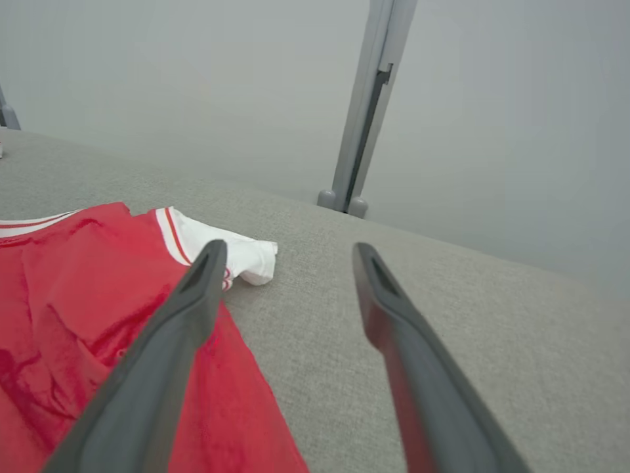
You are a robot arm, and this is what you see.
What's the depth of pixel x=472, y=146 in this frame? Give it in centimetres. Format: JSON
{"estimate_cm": 57.1}
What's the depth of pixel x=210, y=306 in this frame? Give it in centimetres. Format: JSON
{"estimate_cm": 8.4}
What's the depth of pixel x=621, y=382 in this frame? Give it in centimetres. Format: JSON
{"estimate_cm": 25.8}
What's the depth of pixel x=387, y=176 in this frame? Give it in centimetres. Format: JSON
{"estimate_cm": 64.5}
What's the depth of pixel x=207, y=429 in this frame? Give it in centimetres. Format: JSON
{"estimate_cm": 17.1}
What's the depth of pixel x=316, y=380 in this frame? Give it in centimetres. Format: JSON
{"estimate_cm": 21.0}
